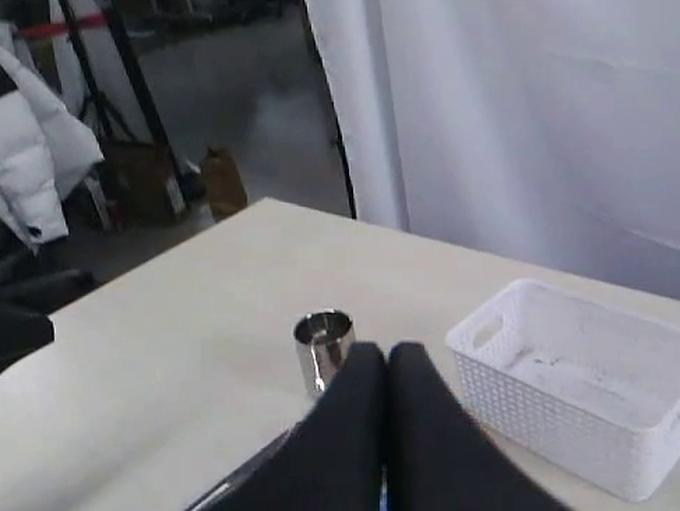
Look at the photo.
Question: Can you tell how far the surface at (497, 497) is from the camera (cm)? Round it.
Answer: Roughly 7 cm from the viewpoint.

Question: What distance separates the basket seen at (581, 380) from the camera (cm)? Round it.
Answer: It's roughly 73 cm from the lens.

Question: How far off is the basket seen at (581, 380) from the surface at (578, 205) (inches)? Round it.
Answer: Somewhere around 22 in.

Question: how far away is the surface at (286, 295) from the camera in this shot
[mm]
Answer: About 1001 mm from the camera.

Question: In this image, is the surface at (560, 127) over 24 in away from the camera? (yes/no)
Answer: Yes.

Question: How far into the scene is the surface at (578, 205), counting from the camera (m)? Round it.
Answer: About 1.21 m.

